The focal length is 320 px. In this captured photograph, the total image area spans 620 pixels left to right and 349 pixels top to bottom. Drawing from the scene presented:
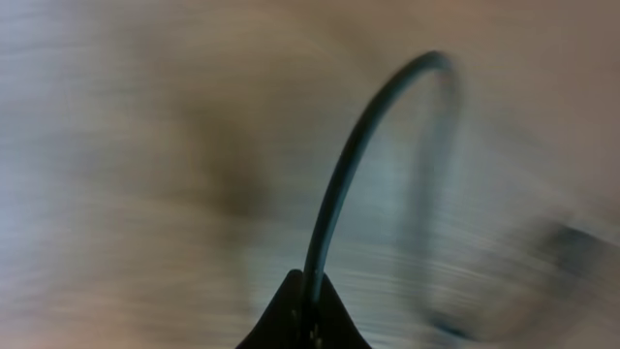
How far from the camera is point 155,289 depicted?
0.345 feet

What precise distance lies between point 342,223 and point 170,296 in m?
0.07

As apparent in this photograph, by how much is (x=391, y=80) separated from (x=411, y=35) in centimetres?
1.8

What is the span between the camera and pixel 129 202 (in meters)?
0.09

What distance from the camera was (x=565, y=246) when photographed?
0.23 meters

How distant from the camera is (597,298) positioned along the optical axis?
294mm

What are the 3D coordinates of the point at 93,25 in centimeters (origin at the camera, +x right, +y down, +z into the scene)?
(-5.4, -3.7, 7.7)

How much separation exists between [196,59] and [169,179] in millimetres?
37

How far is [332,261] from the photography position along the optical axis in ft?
0.45

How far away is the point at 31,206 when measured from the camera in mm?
83

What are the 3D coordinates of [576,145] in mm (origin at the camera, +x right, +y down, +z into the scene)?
(166, -18, 194)

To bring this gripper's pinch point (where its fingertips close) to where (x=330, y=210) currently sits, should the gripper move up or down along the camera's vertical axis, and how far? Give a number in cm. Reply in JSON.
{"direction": "up", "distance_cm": 2.0}

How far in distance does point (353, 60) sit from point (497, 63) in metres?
0.08

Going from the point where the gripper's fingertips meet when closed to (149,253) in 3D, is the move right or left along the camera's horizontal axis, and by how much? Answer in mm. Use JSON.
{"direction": "left", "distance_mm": 51}

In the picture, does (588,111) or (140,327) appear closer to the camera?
(140,327)

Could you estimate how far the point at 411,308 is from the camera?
17.2 centimetres

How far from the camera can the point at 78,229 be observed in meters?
0.09

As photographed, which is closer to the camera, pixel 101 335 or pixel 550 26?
pixel 101 335

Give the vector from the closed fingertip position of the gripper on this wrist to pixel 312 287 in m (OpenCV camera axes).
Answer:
(0.001, -0.005, -0.016)

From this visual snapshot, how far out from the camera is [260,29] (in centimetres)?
9.4

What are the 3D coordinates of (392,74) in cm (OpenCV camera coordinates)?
(3.1, -3.8, 11.9)

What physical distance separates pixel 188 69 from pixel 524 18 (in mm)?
147

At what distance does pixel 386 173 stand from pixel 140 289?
10.1 centimetres

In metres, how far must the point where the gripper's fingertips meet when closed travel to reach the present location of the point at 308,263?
0.03

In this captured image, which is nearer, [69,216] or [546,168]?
[69,216]

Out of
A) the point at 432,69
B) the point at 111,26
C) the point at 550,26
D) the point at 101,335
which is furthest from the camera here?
the point at 550,26

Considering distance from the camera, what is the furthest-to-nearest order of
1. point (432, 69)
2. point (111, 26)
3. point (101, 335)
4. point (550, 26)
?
1. point (550, 26)
2. point (432, 69)
3. point (101, 335)
4. point (111, 26)
